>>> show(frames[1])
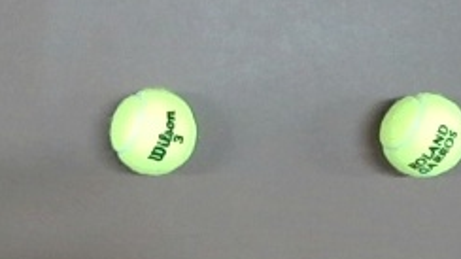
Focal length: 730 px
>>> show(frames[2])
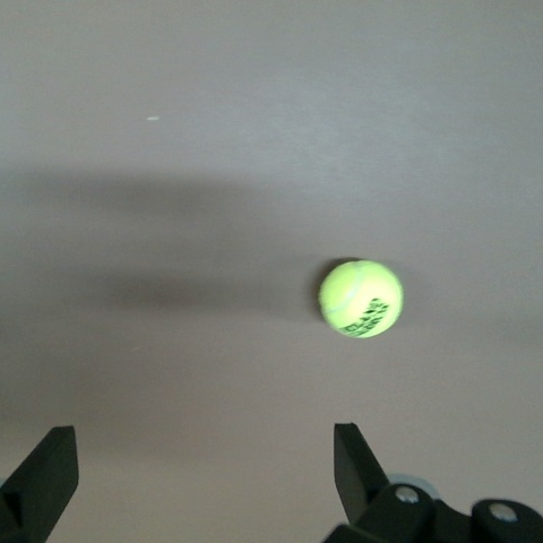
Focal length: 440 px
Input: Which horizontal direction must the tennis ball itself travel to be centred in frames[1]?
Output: right
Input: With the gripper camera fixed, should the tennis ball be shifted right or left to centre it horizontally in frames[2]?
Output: left
